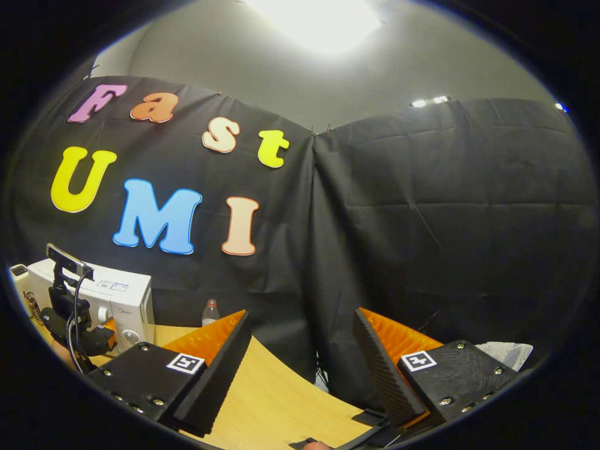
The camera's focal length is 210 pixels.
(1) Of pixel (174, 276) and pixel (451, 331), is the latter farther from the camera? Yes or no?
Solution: no
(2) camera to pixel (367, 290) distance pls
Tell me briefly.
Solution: About 784 mm.
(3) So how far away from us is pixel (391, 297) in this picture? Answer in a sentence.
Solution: Pixel (391, 297) sits about 682 mm away.
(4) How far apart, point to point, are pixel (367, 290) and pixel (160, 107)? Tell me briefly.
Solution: About 1364 mm.
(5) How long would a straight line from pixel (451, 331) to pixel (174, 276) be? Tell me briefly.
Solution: Roughly 1110 mm in a straight line.
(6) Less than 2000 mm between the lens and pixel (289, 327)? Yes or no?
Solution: yes
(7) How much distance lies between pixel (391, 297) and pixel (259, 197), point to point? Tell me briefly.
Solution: About 792 mm.
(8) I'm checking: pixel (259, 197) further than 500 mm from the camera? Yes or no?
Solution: yes
